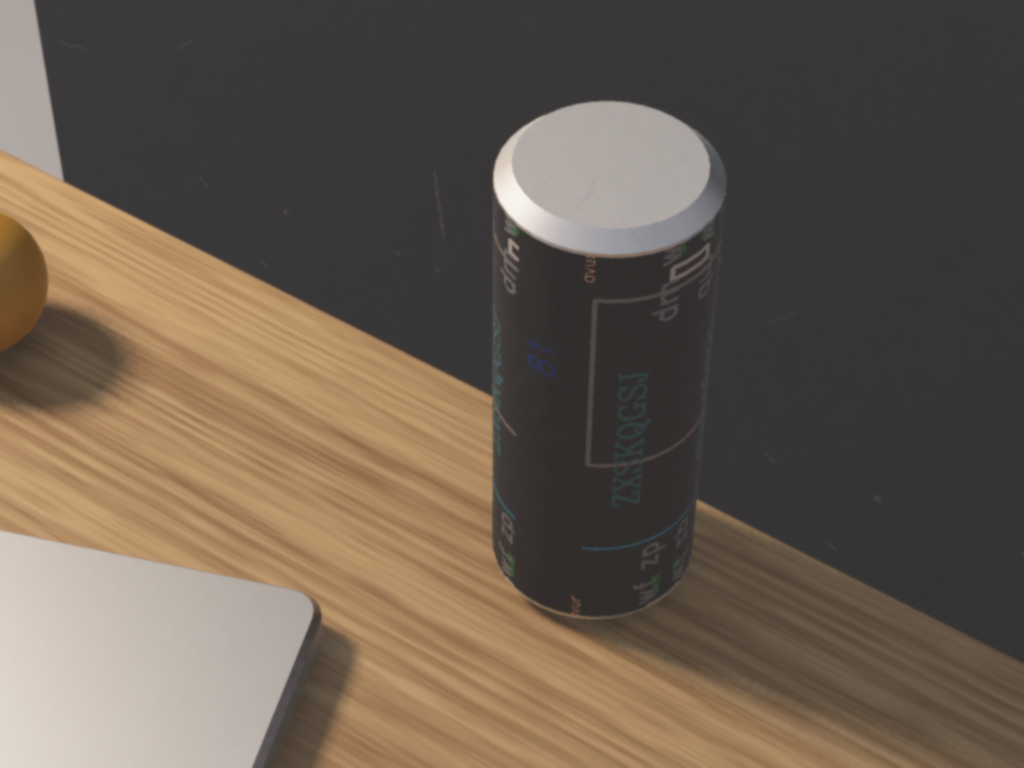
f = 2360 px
Quick one: the surface at [43, 154] or the surface at [497, 511], which is farther out from the camera? Format: JSON
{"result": "surface at [43, 154]"}
The can @ [601, 353] from the surface at [616, 121], distance? In mm, please. Format: JSON
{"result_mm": 54}
Need the farther of the surface at [49, 563] and the surface at [887, 141] from the camera. Format: JSON
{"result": "surface at [887, 141]"}
Need depth of the surface at [37, 251] from the camera. In mm, please. Format: JSON
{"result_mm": 667}
How far back from the lens is the can @ [601, 353]? In mm, please. Format: JSON
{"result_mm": 540}
What's the distance from my viewpoint to the surface at [616, 121]? In mm, please. Format: JSON
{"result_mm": 545}
